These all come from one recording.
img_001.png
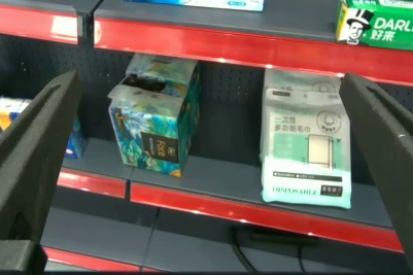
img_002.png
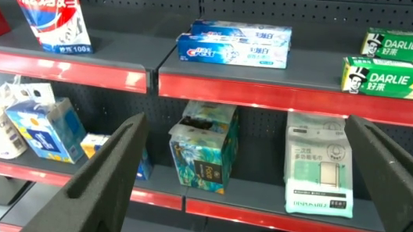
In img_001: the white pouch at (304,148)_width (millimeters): 173
